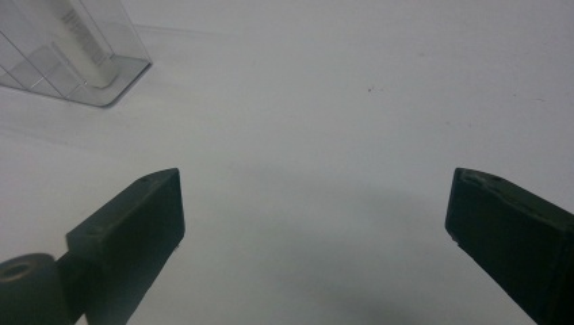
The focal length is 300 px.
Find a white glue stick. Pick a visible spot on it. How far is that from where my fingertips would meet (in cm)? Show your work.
Where the fingertips would meet: at (309, 179), depth ≈ 11.2 cm
White glue stick: at (75, 42), depth ≈ 17.8 cm
Ahead = object depth - fingertip depth = 17.8 - 11.2 = 6.6 cm
Right of the fingertips ≈ -13.8 cm
Down from the fingertips ≈ -8.0 cm
Total distance = √(ahead² + right² + down²) = √(6.6² + (-13.8)² + (-8.0)²) = 17.3 cm
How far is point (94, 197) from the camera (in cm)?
16.9
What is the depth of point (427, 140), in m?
0.169
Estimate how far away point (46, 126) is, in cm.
21.0
